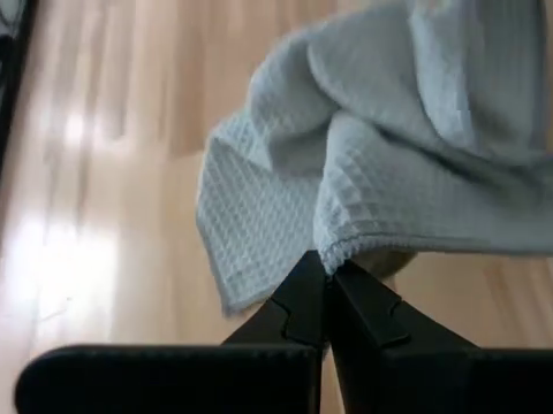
Along the camera's viewing axis, the point at [197, 311] is 0.263 meters out.
Straight-line distance, the point at [275, 309] to the point at [197, 311]: 0.207 meters.
The z-distance from the camera to the point at [175, 265] is 0.284 meters.
Along the camera's viewing axis, the point at [32, 244] is 0.366 meters out.
From the camera's viewpoint, the farther of the point at [43, 217] and the point at [275, 309] is the point at [43, 217].
In this image, the depth of the point at [180, 127] is roughly 0.332 meters.
From the lens, the point at [316, 313] is about 0.069 meters away.
